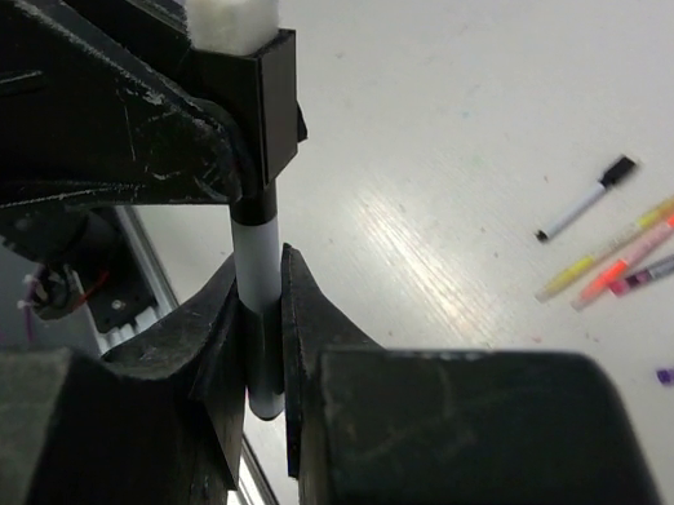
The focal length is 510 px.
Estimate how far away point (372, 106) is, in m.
0.565
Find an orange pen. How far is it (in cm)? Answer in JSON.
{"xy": [655, 237], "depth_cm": 40.9}
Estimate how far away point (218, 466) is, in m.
0.083
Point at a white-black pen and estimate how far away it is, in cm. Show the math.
Location: (617, 172)
Edges: (541, 240), (630, 160)
Apparent span = sqrt((630 - 541)^2 + (240 - 160)^2) = 120 px
Real span ≈ 10.5 cm
Distance = focal length * real span / apparent span = 510 * 10.5 / 120 = 44.6 cm
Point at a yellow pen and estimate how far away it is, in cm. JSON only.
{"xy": [666, 208], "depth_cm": 41.6}
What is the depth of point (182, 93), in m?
0.078
